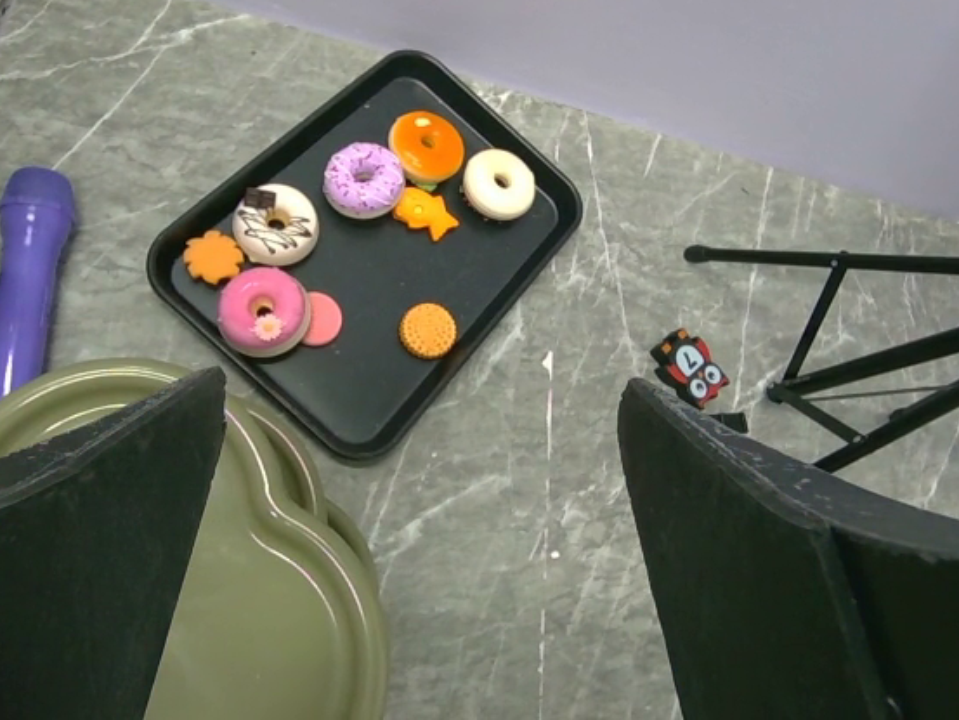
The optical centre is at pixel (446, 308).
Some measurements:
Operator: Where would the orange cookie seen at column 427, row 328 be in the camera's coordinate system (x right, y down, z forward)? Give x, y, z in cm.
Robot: -1.6, 1.7, 57.0
